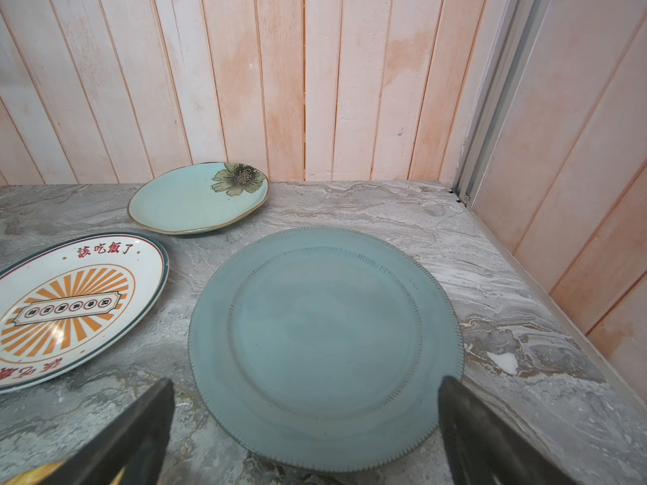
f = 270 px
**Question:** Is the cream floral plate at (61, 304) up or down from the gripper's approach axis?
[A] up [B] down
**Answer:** B

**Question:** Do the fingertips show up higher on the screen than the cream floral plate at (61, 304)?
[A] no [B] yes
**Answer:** A

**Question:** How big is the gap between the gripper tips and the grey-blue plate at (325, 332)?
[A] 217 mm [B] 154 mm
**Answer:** B

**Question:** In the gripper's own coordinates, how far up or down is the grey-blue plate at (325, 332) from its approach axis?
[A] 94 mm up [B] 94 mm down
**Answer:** B

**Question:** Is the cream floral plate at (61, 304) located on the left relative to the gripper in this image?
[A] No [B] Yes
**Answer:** B

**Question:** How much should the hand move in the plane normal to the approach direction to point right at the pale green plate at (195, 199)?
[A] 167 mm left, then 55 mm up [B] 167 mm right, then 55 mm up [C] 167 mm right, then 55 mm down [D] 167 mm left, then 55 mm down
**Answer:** D

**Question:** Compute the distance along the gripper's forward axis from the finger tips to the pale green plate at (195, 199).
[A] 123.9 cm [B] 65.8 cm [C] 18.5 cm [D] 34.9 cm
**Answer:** D

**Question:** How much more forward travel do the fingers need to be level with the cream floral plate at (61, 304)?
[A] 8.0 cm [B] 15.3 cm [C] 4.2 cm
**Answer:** B

